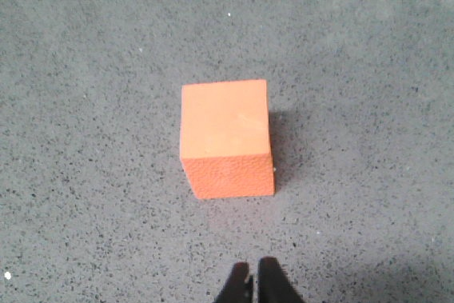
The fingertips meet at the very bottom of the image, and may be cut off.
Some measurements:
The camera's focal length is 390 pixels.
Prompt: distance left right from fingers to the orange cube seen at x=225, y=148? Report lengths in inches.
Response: left by 0.9 inches

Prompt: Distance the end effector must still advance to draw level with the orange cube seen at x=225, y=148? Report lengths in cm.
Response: 14.2 centimetres

